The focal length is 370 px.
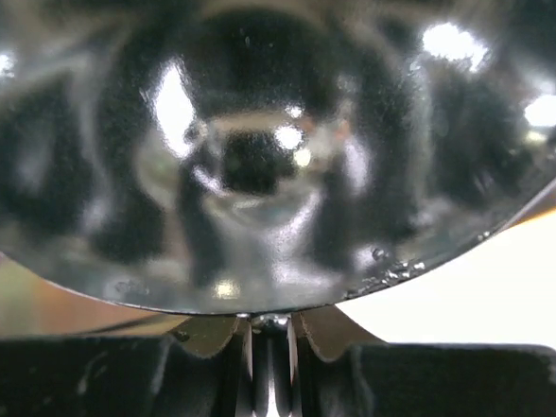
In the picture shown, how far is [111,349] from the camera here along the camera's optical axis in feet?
0.11

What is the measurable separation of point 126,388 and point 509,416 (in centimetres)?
3.2

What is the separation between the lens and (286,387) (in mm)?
96

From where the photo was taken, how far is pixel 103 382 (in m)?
0.03

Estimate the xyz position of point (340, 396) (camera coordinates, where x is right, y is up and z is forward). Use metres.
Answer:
(0.008, -0.023, 0.044)

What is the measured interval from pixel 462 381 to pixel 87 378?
1.28 inches

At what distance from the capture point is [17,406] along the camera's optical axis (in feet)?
0.10

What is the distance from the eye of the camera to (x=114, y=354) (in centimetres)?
3.3

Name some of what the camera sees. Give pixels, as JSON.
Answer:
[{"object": "shiny metal spoon", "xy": [263, 147]}]

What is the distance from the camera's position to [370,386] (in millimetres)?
32

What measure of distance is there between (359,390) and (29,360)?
1.18 inches

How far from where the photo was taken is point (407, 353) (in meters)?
0.03

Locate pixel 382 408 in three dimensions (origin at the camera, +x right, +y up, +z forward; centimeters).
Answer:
(0.9, -1.7, 3.0)

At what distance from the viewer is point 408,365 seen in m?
0.03
